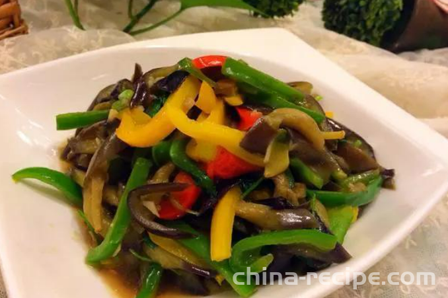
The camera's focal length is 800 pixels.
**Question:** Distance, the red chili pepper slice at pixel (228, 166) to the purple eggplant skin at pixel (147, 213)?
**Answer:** 4.8 cm

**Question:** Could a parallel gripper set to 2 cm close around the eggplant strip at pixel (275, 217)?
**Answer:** Yes

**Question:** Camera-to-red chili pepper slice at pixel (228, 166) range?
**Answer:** 41.4 cm

